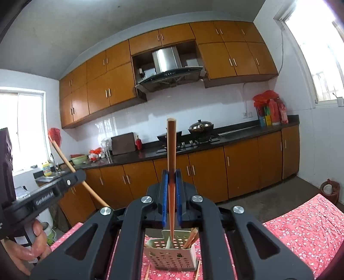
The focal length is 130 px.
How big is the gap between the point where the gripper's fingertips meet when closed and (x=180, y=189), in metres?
0.043

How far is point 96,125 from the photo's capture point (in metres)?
2.080

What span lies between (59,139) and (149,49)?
198.4 centimetres

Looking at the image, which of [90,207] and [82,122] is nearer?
[90,207]

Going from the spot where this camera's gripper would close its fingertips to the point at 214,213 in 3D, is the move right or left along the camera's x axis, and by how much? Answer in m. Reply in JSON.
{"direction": "right", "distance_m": 0.022}

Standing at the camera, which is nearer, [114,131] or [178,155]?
[178,155]

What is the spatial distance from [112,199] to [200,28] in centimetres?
264.9

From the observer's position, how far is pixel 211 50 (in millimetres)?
1355

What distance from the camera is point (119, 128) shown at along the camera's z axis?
201.4 centimetres

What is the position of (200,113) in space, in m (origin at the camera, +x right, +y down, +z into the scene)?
(0.412, -0.375, 1.824)

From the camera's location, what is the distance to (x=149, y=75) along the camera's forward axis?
1844 millimetres

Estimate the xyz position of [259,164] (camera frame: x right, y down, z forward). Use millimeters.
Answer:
(994, 275, 1252)

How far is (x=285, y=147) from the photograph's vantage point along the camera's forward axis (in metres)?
1.169

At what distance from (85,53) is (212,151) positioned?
8.632 feet

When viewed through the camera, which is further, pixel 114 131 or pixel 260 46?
pixel 114 131

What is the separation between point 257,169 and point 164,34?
6.834 ft

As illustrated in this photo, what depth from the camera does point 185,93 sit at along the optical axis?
1828 millimetres

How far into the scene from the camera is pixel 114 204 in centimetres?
154.6

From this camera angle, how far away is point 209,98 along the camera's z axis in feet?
5.863

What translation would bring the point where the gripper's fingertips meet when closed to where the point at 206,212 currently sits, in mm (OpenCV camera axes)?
(18, 3, -66)

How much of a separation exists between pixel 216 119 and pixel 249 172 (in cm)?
86.2

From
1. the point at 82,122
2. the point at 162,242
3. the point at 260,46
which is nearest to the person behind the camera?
the point at 162,242

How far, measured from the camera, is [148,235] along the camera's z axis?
1094 millimetres

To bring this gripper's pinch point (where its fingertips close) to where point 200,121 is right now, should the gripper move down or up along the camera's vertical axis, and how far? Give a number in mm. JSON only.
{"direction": "up", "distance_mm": 252}

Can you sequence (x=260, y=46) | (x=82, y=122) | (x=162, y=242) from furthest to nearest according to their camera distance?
(x=82, y=122) > (x=260, y=46) > (x=162, y=242)

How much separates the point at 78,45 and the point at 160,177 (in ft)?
8.183

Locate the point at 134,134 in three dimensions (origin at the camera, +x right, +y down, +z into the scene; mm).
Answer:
(-564, -87, 1980)
